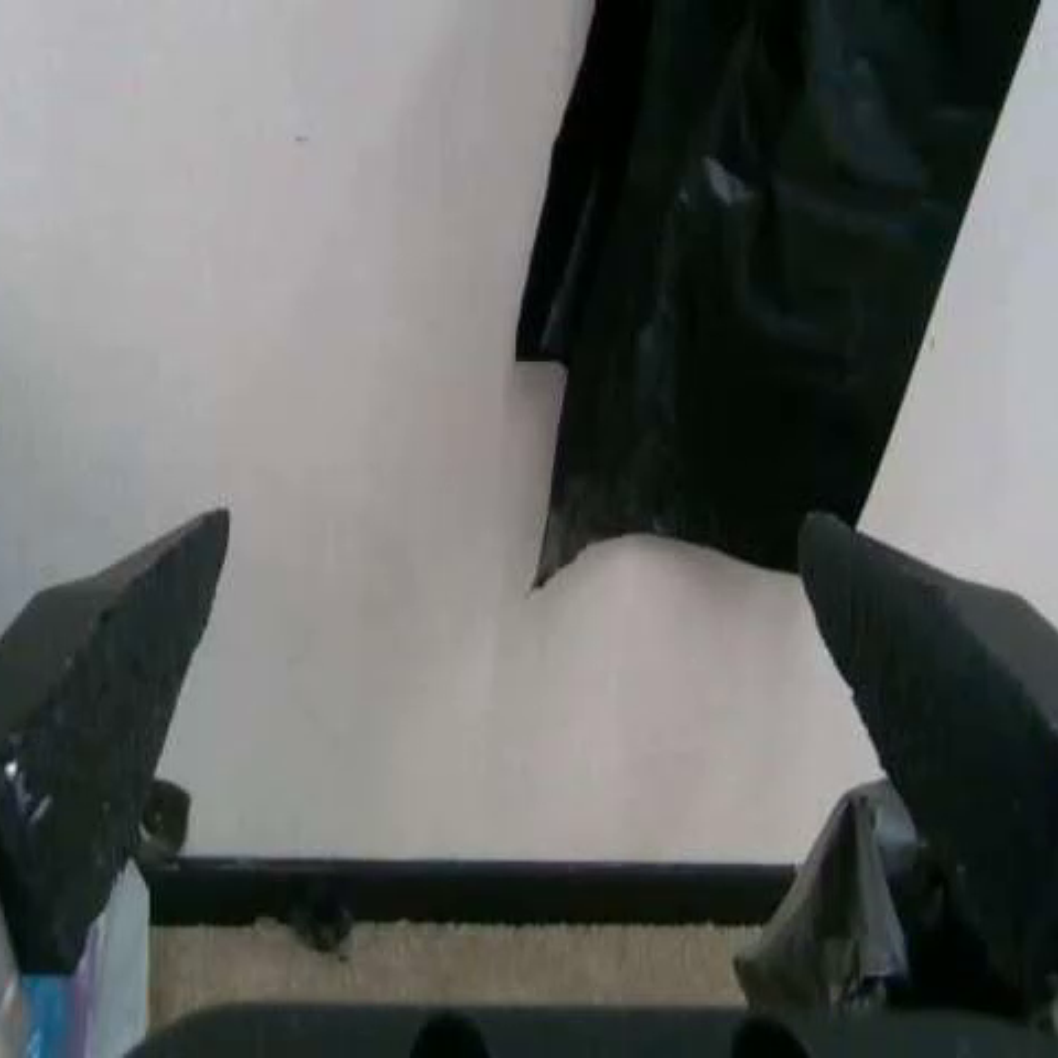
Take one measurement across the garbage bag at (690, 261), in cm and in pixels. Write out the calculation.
Real span ≈ 27.4 cm
Opposite edges: (542, 217), (922, 332)
Span in pixels = √((922 − 542)² + (332 − 217)²) = 397 px
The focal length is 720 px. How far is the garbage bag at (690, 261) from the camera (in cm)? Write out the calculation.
Distance from the camera = focal length × real span / span in pixels = 720 × 27.4 / 397 = 49.7 cm
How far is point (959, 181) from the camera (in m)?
0.461
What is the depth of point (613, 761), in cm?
64.7
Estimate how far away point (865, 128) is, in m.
0.455
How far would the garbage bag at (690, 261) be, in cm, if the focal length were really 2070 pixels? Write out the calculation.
Distance from the camera = focal length × real span / span in pixels = 2070 × 27.4 / 397 = 142.9 cm
